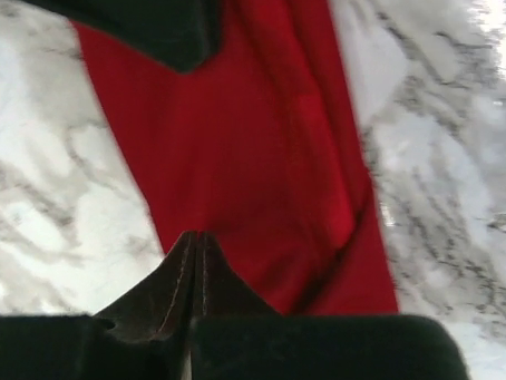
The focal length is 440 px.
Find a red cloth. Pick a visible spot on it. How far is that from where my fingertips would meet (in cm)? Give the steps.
Where the fingertips would meet: pixel (198, 241), depth ≈ 14.9 cm
Red cloth: pixel (241, 150), depth ≈ 15.3 cm
Forward = object depth - fingertip depth = 15.3 - 14.9 = 0.4 cm
Right of the fingertips ≈ 1.5 cm
Down from the fingertips ≈ -3.1 cm
Distance = sqrt(forward^2 + right^2 + down^2) = sqrt(0.4^2 + 1.5^2 + (-3.1)^2) = 3.5 cm
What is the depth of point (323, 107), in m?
0.136
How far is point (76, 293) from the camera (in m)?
0.239
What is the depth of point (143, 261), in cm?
20.7
